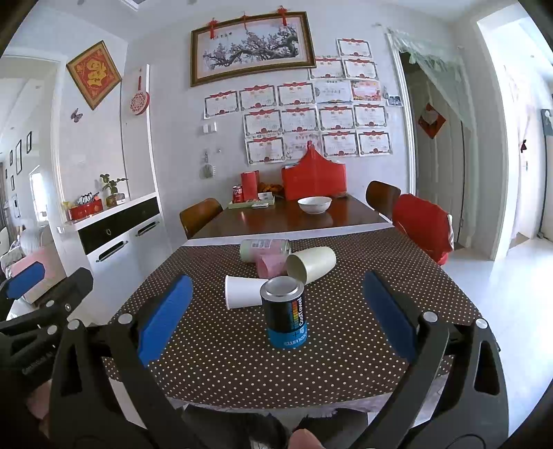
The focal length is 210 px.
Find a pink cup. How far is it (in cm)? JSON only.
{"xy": [271, 265], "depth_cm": 48.6}
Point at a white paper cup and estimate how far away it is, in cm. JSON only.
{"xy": [241, 290], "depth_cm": 39.0}
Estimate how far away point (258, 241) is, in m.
0.586
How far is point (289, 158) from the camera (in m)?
1.507
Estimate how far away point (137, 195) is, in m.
1.610
